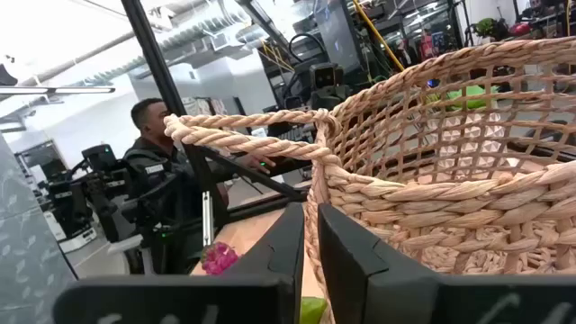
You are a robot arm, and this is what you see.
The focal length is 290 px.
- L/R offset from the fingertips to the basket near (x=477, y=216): 7.8 cm right
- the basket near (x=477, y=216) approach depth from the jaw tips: 2.1 cm
